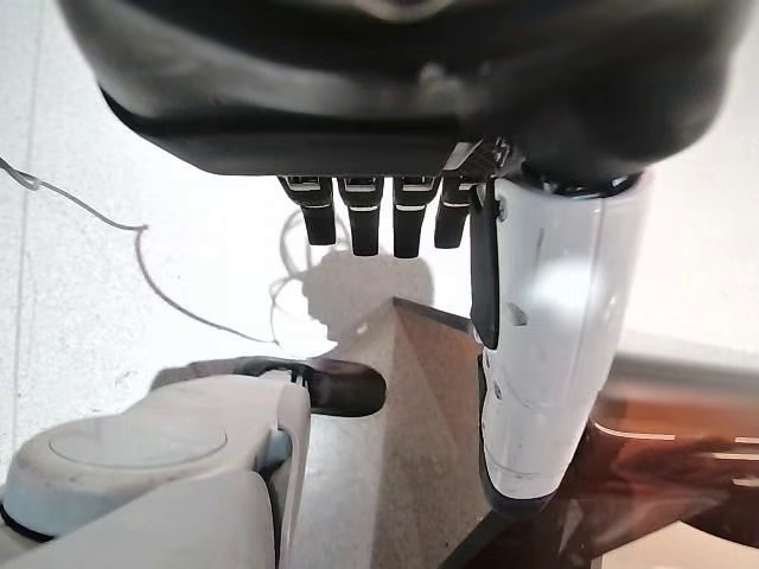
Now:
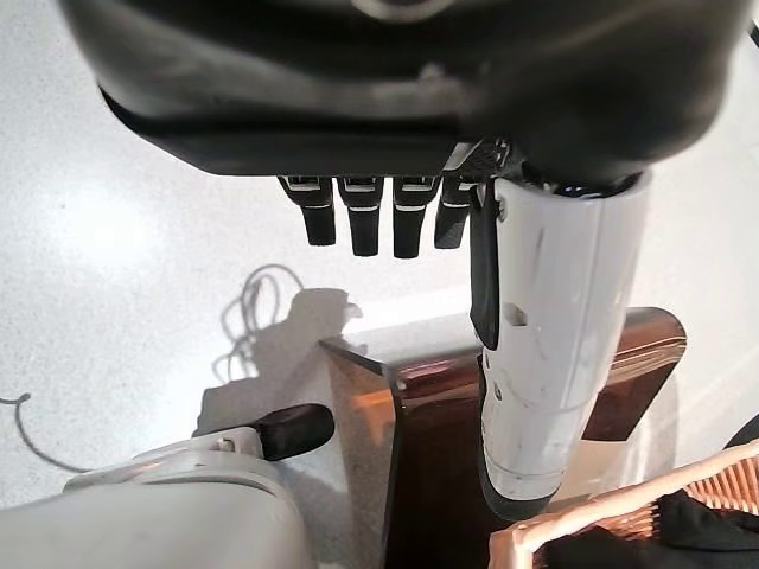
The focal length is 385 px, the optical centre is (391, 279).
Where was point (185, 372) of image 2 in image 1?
[243, 285]
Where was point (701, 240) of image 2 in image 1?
out of view
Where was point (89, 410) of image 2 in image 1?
[136, 293]
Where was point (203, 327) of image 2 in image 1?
[274, 242]
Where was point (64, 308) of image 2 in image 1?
[141, 177]
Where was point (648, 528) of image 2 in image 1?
out of view
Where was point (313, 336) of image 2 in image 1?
[390, 289]
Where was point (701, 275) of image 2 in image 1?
out of view
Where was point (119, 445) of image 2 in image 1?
[155, 339]
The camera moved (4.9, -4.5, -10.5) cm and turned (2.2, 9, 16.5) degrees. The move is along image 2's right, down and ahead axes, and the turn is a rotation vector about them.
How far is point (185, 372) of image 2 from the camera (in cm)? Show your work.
Same point in image 1: (243, 285)
Lens distortion: small
Corrected for the turn = (243, 285) rotated by (-2.2, -9, -16.5) degrees = (180, 355)
Parallax in y = 355 − 372 = -17 px
Pixels from centre = 355 − 279 = 76 px
Depth = (focal length × move down − pixels from centre × move ahead) / parallax = (385 × (-4.5) − 76 × (-10.5)) / (-17) = (-1732.5 − (-798)) / (-17) = -934.5 / (-17) = 55.0 cm
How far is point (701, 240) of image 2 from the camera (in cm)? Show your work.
Same point in image 1: out of view, so can't triangulate
Depth by eye ≈ 89.9 cm
